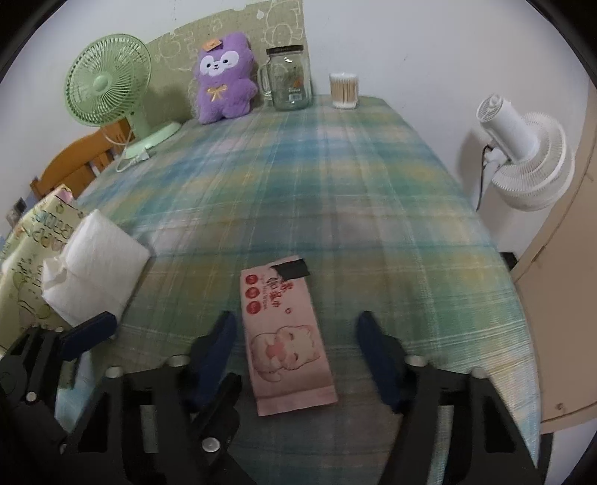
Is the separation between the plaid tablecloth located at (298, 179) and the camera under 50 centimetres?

yep

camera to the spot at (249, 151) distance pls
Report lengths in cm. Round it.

28 centimetres

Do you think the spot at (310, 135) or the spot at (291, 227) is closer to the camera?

the spot at (291, 227)

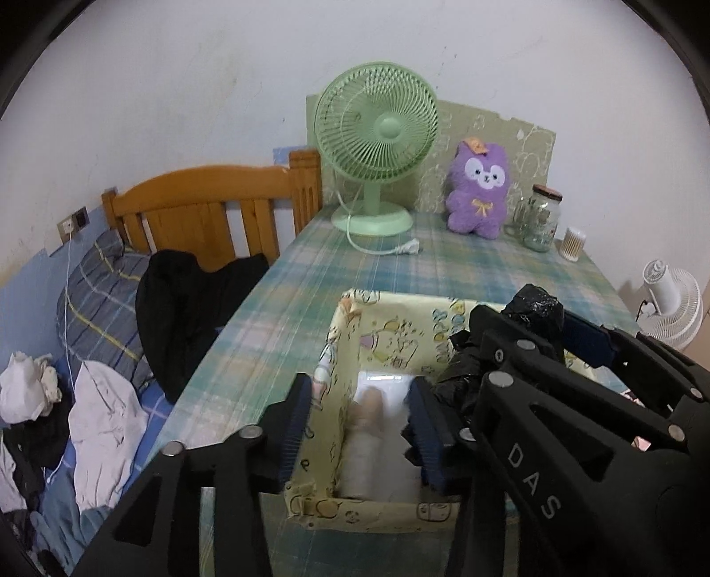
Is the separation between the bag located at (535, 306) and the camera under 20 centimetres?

yep

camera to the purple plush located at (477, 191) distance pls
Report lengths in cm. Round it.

48 centimetres

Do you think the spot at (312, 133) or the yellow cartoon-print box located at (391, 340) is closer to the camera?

the yellow cartoon-print box located at (391, 340)

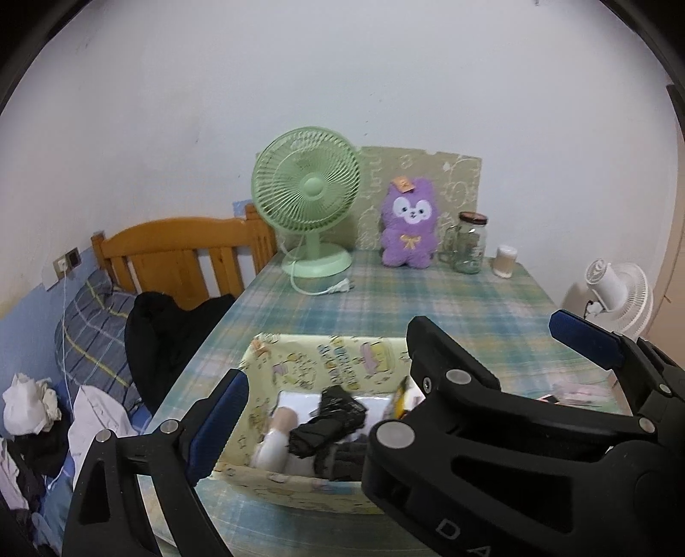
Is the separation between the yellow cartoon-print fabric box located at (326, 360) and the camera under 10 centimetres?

nope

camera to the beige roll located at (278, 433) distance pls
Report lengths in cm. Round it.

24 centimetres

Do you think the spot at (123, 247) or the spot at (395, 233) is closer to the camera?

the spot at (395, 233)

